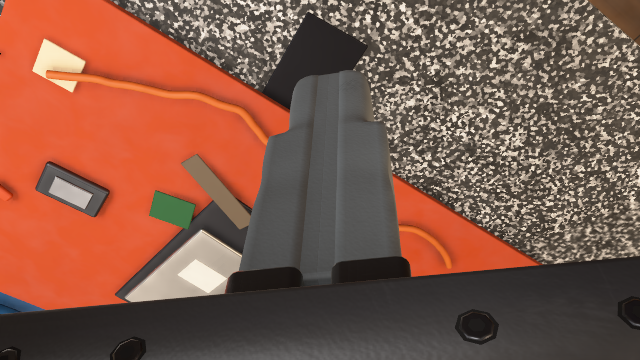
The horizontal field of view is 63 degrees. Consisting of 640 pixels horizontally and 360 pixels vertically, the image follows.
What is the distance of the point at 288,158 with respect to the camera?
11.2cm

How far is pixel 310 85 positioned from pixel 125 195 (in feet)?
2.16

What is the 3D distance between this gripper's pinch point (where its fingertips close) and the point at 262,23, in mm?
470

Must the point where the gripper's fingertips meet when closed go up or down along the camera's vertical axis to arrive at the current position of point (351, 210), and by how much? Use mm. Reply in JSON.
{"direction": "down", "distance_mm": 24}

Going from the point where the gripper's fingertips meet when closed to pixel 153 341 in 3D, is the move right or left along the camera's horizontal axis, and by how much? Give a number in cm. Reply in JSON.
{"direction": "left", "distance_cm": 2.6}

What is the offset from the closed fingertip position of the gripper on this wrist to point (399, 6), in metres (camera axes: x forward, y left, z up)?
(0.419, -0.082, 0.172)

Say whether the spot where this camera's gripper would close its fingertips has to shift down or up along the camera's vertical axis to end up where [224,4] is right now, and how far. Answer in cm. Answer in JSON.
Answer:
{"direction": "up", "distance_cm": 17.6}

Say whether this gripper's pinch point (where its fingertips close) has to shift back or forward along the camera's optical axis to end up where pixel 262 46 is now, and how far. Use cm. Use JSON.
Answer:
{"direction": "forward", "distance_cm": 45.3}

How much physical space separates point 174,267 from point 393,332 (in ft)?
2.58

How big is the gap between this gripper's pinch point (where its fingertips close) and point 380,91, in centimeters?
49.5

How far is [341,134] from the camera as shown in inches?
4.55

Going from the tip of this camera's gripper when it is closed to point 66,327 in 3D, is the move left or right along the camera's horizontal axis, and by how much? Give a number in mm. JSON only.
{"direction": "left", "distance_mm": 40}

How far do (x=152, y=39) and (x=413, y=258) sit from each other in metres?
0.48

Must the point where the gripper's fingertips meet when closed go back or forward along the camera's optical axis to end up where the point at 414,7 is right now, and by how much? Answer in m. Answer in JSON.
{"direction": "forward", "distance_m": 0.419}

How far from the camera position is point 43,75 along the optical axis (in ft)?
2.04

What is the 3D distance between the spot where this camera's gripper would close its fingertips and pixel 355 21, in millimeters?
461

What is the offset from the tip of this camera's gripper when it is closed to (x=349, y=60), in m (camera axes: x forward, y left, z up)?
(0.456, -0.030, 0.121)

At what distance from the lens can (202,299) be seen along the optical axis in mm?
71

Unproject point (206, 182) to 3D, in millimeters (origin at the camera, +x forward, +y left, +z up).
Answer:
(708, 155, -3)

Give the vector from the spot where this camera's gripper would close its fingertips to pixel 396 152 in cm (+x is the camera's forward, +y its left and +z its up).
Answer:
(53.5, -9.6, 1.8)
